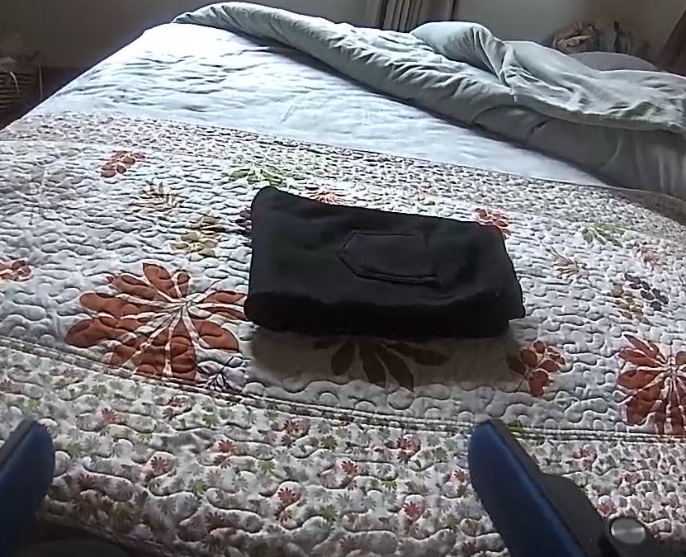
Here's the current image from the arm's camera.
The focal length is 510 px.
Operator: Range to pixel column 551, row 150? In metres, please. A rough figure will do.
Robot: About 1.15 metres.
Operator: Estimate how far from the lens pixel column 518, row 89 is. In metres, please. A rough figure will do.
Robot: 1.19 metres from the camera.
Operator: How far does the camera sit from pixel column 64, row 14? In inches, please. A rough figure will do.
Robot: Somewhere near 76 inches.
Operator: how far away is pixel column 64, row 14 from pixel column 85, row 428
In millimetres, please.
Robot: Approximately 2362 millimetres.
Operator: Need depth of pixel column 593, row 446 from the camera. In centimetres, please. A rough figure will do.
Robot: Close to 47 centimetres.
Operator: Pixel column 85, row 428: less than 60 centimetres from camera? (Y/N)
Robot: Y
